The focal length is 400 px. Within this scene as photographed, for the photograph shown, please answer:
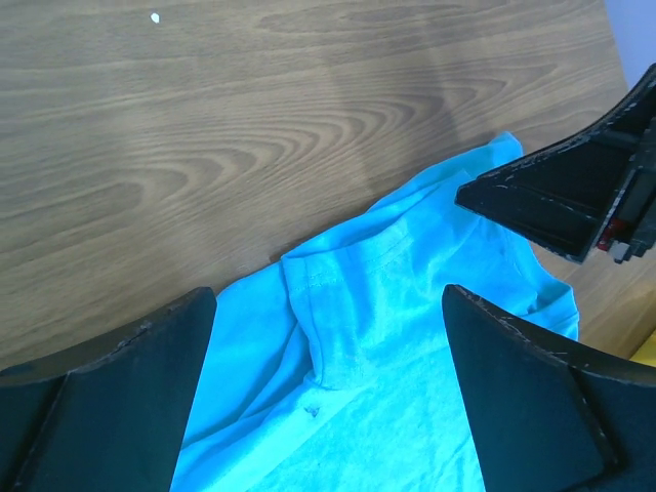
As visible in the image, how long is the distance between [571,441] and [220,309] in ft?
0.58

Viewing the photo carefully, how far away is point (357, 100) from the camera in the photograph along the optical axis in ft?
0.93

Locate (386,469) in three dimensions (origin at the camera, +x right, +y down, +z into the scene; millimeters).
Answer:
(38, 151, 261)

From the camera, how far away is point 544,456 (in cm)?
8.0

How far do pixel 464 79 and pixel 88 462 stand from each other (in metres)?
0.36

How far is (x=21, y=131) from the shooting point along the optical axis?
0.18 m

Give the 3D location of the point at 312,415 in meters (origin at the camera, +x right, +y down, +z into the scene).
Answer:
(-0.009, 0.096, 0.219)

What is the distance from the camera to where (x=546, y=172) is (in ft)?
0.71

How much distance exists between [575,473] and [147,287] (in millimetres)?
191

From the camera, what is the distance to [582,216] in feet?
0.68

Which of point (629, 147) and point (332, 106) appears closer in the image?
point (629, 147)

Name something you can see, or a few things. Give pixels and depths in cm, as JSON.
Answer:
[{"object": "cyan shirt", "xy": [409, 411], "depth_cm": 27.3}]

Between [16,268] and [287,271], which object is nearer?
[16,268]

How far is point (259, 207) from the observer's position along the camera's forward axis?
23.8cm

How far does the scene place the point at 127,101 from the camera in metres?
0.21

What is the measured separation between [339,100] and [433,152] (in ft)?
0.29

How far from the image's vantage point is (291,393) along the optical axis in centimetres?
21.2

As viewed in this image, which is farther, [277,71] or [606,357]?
[277,71]
